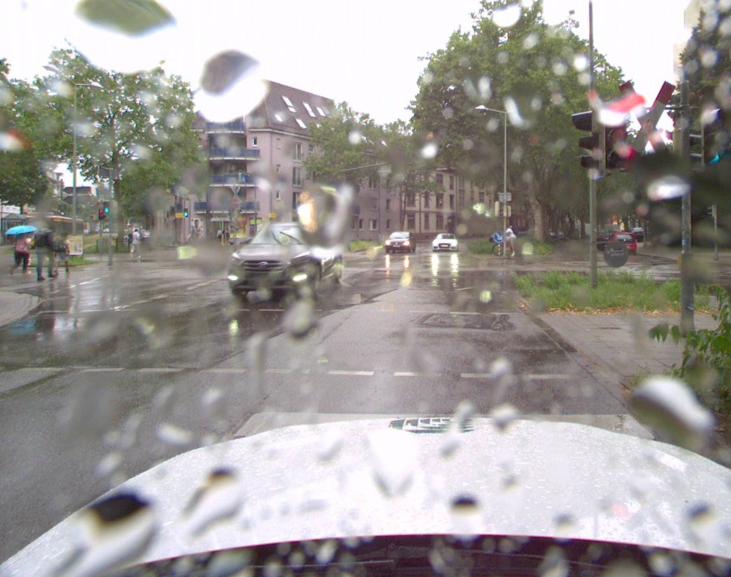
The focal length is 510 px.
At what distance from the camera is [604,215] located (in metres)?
6.85

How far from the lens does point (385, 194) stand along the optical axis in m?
69.5

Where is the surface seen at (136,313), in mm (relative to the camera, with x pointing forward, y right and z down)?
(9830, -4044, 402)

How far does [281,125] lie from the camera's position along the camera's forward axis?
5452cm

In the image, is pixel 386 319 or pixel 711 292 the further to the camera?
pixel 711 292

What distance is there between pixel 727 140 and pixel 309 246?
7.96 m

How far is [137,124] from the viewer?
1406 inches

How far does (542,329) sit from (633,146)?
2.86 m

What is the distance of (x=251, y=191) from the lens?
5444 centimetres

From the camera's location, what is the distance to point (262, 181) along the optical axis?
2130 inches

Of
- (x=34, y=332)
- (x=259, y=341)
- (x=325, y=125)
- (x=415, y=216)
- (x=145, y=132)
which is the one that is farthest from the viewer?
(x=415, y=216)

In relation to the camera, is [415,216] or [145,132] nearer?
[145,132]

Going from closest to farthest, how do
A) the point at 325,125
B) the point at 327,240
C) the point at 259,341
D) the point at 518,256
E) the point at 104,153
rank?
the point at 259,341 → the point at 327,240 → the point at 518,256 → the point at 104,153 → the point at 325,125

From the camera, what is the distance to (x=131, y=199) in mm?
60420

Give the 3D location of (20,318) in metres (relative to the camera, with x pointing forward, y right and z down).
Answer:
(10.05, -6.09, 0.47)

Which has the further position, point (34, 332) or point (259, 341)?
point (34, 332)

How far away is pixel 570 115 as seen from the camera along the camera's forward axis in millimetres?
6683

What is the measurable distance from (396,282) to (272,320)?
144 inches

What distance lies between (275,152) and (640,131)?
2014 inches

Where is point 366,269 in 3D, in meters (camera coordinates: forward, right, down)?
(18.04, 0.09, -0.67)

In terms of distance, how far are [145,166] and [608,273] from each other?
105 feet

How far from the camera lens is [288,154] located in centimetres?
5571

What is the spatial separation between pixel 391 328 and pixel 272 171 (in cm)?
4923
